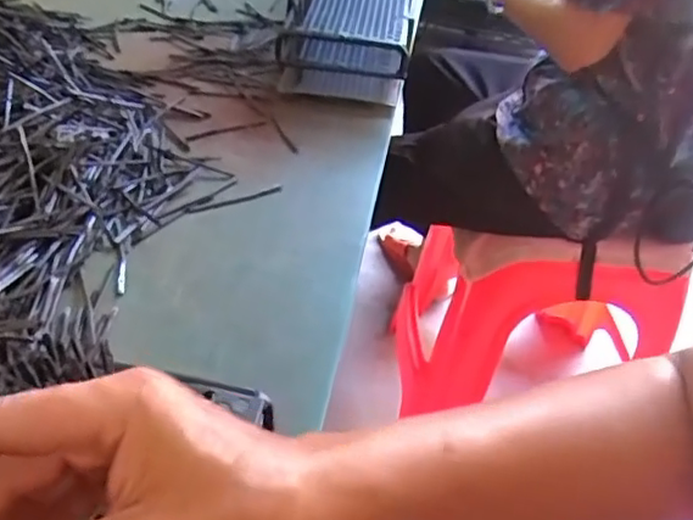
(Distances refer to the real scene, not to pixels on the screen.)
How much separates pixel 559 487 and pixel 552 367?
116.7 cm

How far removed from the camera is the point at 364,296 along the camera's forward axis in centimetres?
154.8

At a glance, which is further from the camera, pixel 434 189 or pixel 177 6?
pixel 177 6

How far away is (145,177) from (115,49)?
32.3 centimetres

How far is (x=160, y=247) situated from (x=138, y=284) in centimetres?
4.7

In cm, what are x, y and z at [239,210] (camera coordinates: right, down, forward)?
(-10.1, -4.7, 64.9)

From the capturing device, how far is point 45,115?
0.654 metres

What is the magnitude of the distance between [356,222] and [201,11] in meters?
0.536

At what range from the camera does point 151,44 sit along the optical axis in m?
0.908

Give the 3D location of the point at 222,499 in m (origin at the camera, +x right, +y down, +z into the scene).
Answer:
(-0.039, 0.076, 0.223)

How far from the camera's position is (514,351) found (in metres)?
1.405

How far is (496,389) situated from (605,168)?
0.686 meters

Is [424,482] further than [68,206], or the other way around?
[68,206]

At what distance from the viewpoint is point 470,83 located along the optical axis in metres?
1.197

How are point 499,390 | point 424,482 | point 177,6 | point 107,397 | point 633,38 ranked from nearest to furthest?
point 107,397
point 424,482
point 633,38
point 177,6
point 499,390

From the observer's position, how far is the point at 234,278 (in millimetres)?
581

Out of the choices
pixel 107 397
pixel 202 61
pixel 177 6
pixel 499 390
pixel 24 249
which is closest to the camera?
pixel 107 397

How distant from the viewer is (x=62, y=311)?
52.7 cm

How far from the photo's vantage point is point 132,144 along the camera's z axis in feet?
2.256

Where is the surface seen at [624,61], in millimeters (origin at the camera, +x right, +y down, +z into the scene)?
(298, -214, 741)

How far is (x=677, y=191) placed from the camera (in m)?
0.790

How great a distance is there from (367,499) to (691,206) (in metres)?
0.712

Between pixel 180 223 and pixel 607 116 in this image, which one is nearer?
pixel 180 223
